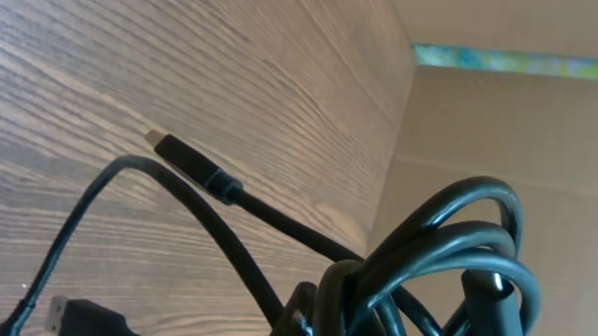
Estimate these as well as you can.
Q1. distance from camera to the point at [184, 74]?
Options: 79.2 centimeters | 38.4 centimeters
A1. 38.4 centimeters

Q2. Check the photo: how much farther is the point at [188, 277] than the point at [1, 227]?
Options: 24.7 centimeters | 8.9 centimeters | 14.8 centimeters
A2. 14.8 centimeters

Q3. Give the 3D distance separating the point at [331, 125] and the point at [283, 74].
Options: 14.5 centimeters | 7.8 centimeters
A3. 14.5 centimeters

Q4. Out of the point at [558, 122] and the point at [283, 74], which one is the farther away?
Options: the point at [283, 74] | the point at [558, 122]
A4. the point at [558, 122]

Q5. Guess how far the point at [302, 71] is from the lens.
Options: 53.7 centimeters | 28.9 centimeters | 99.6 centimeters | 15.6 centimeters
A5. 53.7 centimeters

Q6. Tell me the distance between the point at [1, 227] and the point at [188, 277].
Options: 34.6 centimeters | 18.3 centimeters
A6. 18.3 centimeters

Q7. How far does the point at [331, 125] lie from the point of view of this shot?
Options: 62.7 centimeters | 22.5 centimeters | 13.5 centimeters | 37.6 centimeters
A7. 62.7 centimeters

